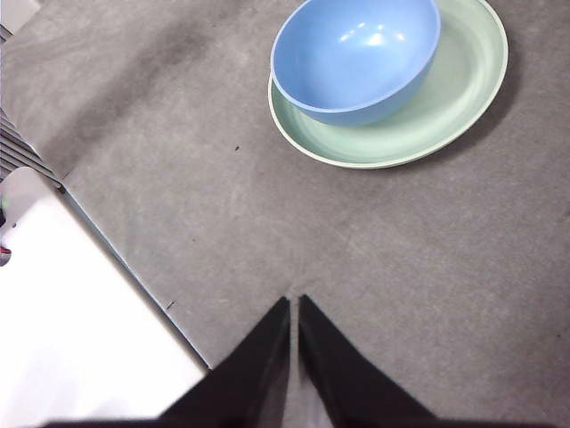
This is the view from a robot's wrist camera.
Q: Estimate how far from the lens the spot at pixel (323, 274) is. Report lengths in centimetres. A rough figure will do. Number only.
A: 31
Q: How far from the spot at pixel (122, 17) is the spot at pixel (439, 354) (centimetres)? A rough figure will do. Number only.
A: 55
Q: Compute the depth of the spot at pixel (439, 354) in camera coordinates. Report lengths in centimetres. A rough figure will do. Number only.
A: 27
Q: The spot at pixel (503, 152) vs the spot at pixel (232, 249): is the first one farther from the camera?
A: nope
